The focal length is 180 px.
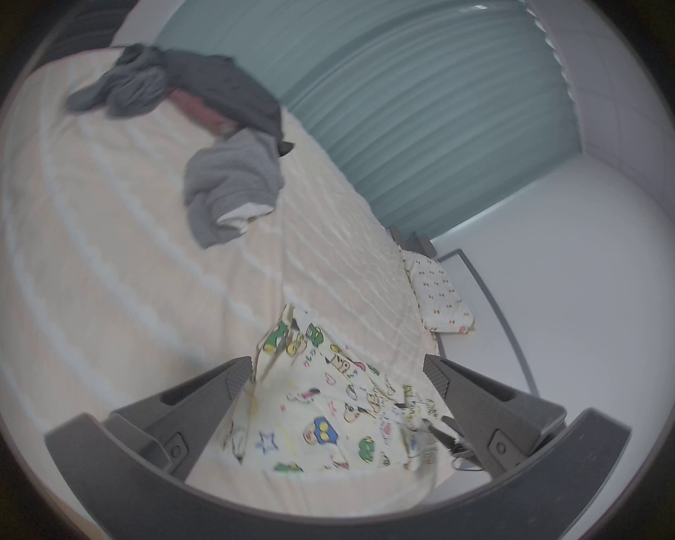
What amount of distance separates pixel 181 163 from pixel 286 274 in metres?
0.256

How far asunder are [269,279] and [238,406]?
17.1cm

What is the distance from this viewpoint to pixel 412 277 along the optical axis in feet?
3.726

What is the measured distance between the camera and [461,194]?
1387 mm

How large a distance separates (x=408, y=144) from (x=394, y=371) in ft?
4.852

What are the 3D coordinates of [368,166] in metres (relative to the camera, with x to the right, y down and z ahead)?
(0.257, -0.819, 1.317)

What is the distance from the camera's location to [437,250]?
1581 mm

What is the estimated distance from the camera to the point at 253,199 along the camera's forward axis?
257 millimetres

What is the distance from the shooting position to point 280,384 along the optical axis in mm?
181

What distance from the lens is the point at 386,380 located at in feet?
1.185

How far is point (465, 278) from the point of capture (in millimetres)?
1199

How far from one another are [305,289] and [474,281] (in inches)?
52.85

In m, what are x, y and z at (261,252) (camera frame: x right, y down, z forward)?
(-0.118, -0.027, 0.274)

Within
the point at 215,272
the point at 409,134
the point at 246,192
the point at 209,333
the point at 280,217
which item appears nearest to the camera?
the point at 209,333

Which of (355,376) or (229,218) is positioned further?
(355,376)

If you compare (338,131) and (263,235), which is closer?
(263,235)

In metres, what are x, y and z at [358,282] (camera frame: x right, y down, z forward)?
(0.061, 0.035, 0.500)

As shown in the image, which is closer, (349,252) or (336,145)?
(349,252)

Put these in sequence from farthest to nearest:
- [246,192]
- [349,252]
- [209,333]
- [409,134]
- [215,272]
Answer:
[409,134], [349,252], [246,192], [215,272], [209,333]

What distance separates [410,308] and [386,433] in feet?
2.091

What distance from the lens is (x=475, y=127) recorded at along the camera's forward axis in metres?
0.960

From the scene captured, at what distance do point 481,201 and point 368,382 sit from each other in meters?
1.901

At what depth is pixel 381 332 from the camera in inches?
19.04
